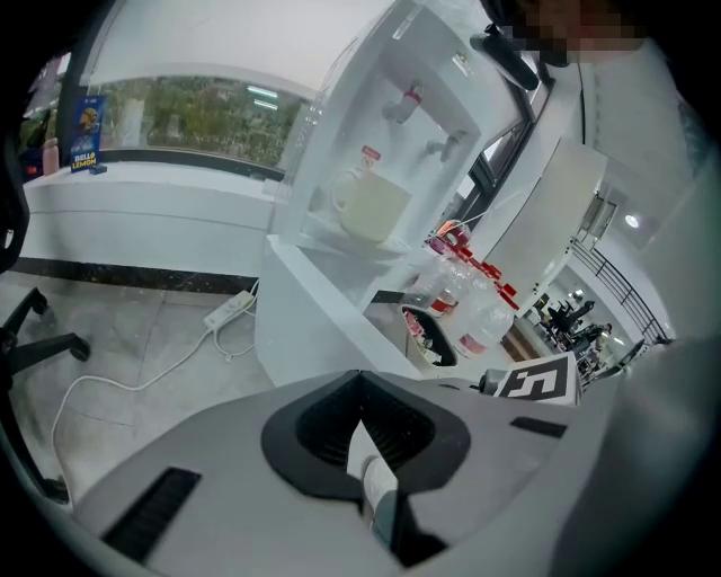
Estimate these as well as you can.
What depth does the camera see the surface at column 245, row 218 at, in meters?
about 0.428 meters
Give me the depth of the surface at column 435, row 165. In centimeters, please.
about 27.9 centimeters
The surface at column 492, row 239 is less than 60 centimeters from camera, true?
no
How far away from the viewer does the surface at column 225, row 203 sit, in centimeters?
about 37.7 centimeters
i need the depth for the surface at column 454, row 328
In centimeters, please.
about 75.4 centimeters
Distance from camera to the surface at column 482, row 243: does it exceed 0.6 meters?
yes
